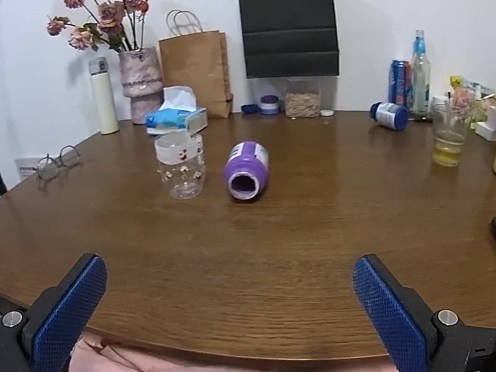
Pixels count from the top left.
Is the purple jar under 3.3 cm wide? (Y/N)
N
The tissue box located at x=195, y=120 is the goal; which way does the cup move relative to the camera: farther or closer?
farther
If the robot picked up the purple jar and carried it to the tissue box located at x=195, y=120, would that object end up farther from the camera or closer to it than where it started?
farther
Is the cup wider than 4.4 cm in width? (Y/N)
Y
